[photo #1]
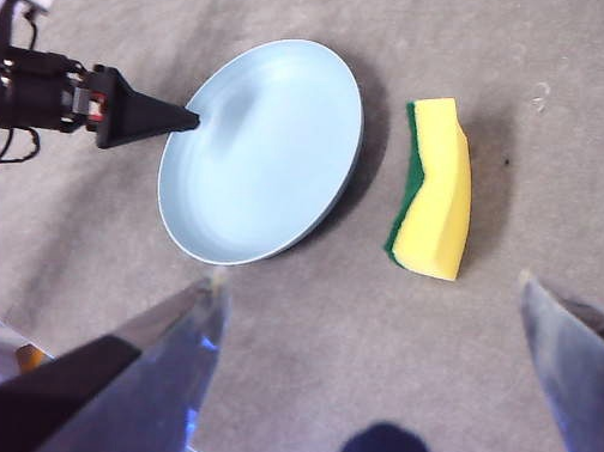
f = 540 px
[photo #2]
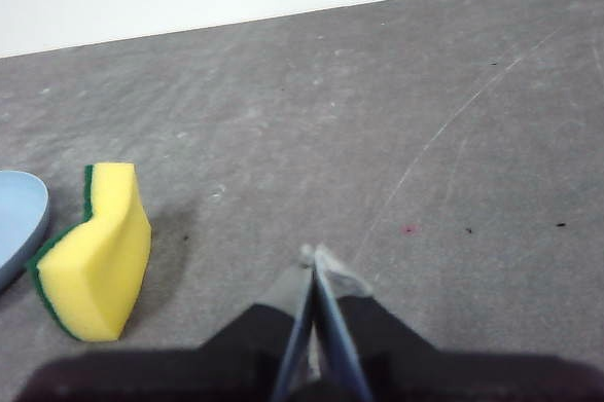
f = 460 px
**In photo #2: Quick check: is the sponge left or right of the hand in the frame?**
Left

